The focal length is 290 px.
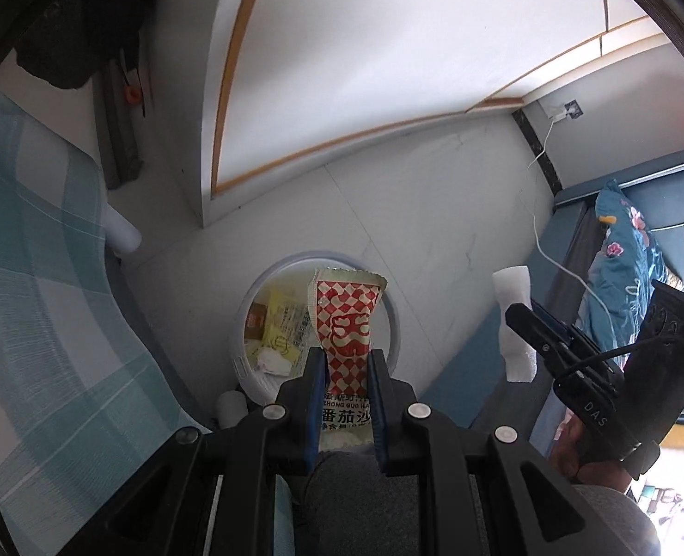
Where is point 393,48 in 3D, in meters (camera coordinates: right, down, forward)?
(0.055, -0.252, 0.233)

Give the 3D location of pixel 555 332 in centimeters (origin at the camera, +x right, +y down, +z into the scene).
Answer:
(12.9, 3.2, 13.5)

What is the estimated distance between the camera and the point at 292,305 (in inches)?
17.23

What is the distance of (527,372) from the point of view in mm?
163

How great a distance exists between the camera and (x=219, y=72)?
154mm

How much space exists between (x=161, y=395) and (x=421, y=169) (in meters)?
0.74

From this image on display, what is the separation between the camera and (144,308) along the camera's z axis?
38.2 centimetres

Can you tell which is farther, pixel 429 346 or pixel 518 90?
pixel 518 90

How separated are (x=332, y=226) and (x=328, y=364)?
465mm

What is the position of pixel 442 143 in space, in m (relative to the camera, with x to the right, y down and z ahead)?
(0.313, -0.423, 0.780)

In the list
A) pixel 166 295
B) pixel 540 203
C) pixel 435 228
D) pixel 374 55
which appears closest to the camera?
pixel 374 55

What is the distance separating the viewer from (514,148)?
1.05 metres

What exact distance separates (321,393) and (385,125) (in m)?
0.54

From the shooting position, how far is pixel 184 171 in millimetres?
352

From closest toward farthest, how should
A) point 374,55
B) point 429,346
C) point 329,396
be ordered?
1. point 329,396
2. point 374,55
3. point 429,346

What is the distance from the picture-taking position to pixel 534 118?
1045 millimetres

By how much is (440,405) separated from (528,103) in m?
1.42

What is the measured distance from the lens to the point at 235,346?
259mm

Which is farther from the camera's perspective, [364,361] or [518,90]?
[518,90]

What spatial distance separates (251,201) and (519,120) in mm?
1429

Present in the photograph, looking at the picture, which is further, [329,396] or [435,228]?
[435,228]

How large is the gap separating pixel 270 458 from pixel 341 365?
0.190 ft

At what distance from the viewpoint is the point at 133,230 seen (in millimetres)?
279
